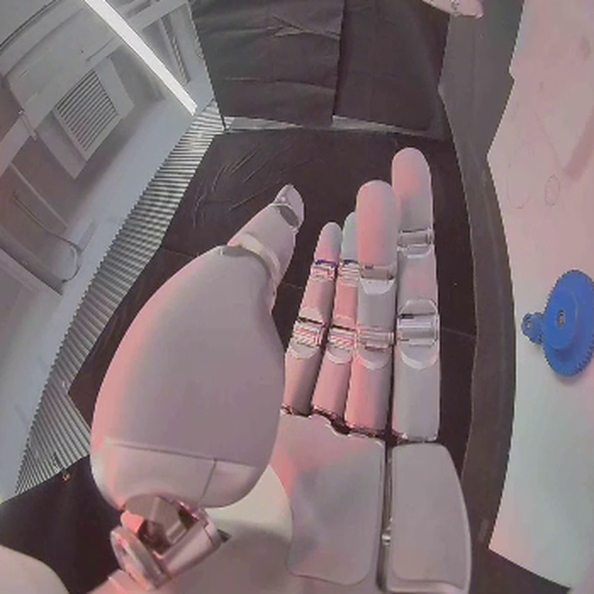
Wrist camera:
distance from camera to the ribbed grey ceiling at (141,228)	42.7 in
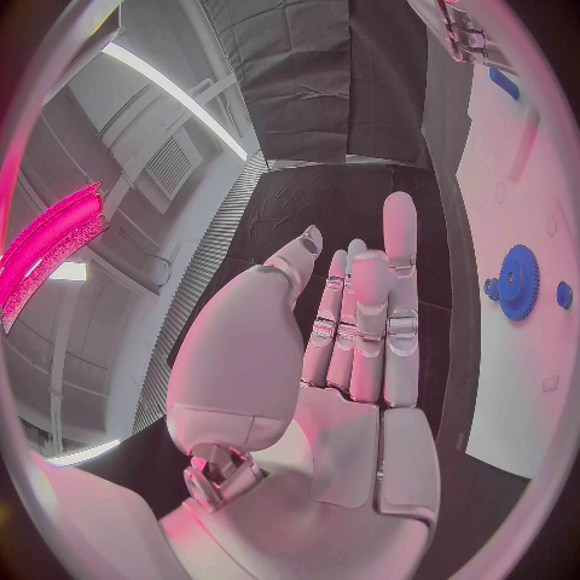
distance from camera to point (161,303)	45.0 in
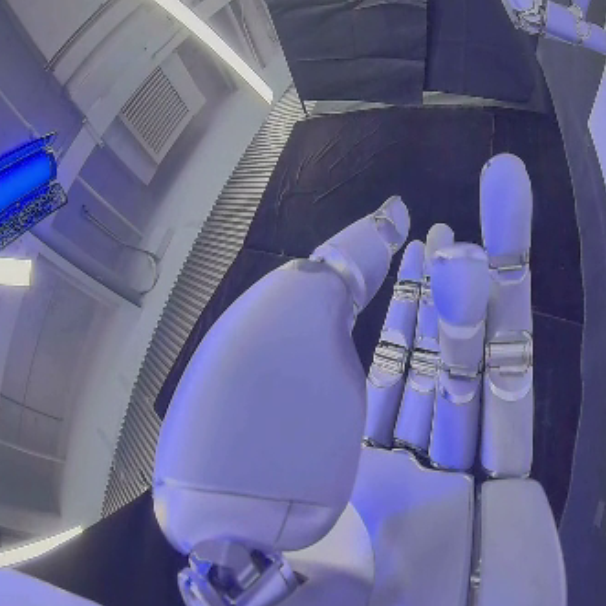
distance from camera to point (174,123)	62.6 in
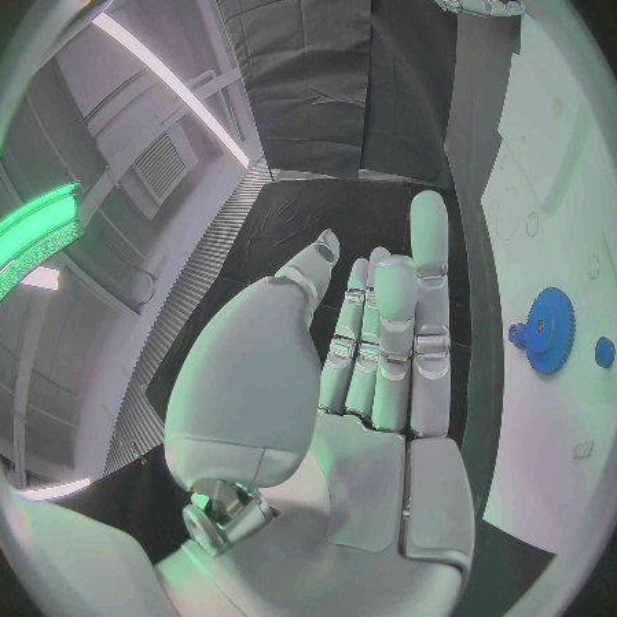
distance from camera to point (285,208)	46.2 in
